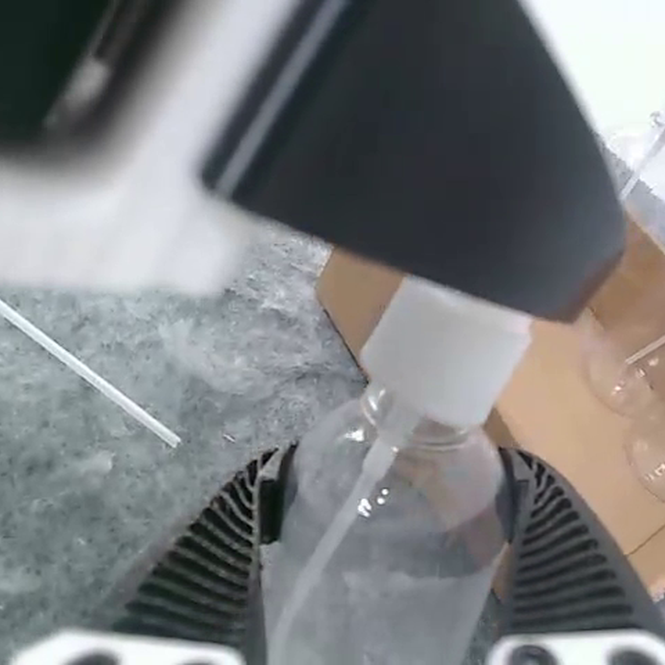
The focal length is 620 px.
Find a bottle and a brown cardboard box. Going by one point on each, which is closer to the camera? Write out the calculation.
Bottle: pixel (394, 536), depth ≈ 10.7 cm
Brown cardboard box: pixel (547, 414), depth ≈ 28.2 cm
Depths: 10.7 < 28.2
Answer: bottle
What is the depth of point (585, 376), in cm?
30.8
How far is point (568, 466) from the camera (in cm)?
26.9
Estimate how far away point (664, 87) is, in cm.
44.9
